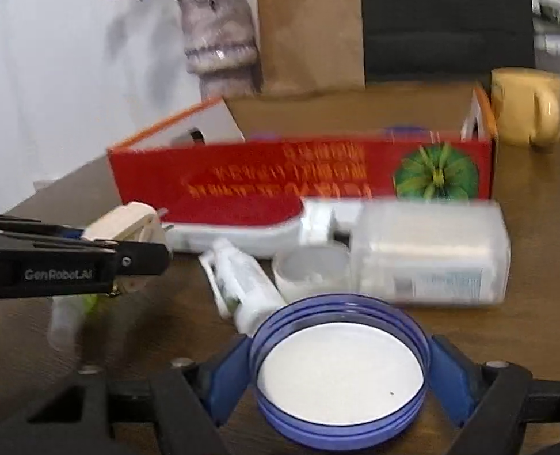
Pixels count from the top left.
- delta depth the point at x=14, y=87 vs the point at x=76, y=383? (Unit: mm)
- 1093 mm.
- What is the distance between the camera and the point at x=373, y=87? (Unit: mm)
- 485 mm.
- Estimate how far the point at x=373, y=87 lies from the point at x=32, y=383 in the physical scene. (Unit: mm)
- 455 mm.
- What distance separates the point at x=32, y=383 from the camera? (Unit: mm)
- 214 mm.
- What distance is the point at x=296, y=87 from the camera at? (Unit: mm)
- 720 mm.
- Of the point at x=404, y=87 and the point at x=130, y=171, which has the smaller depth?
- The point at x=130, y=171.
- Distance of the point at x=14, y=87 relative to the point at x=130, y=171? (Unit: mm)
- 1182 mm.
